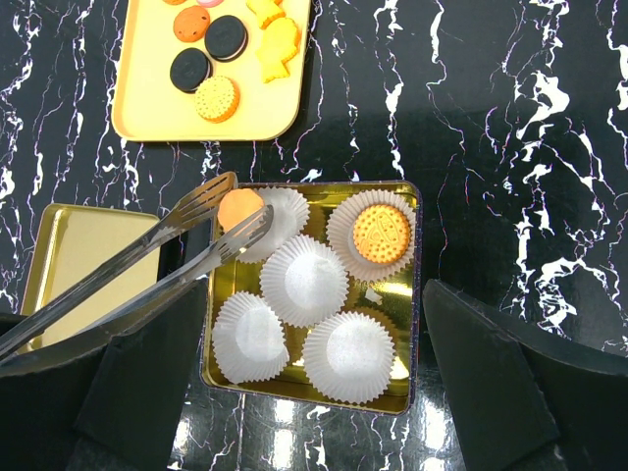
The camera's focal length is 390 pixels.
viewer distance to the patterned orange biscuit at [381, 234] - 31.5 centimetres
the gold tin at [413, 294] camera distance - 26.9 centimetres
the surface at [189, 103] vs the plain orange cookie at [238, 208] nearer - the plain orange cookie at [238, 208]
